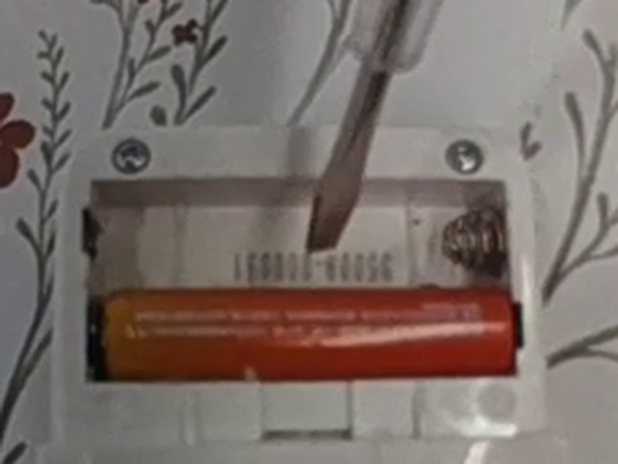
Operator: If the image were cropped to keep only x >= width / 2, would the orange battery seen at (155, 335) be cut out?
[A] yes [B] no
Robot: A
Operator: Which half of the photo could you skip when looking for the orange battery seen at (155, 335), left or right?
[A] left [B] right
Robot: B
